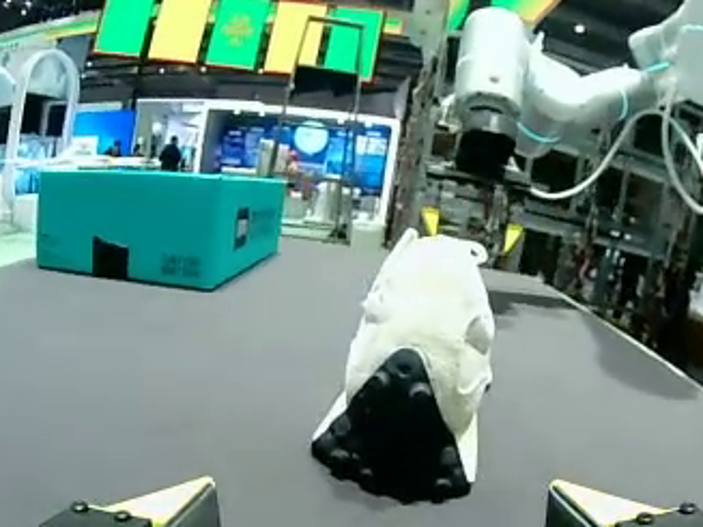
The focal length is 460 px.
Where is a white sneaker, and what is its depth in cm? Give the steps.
Location: (398, 433)
Edge pixels: (386, 493), (449, 240)
Span in the image = √((449 − 386)² + (493 − 240)²) = 261 px
True span ≈ 13.5 cm
Depth = focal length × true span / span in the image = 460 × 13.5 / 261 = 23.8 cm
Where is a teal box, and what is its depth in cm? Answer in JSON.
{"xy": [153, 229], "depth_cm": 49.1}
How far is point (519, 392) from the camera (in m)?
0.39
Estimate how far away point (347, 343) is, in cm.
43.7
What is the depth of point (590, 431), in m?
0.33
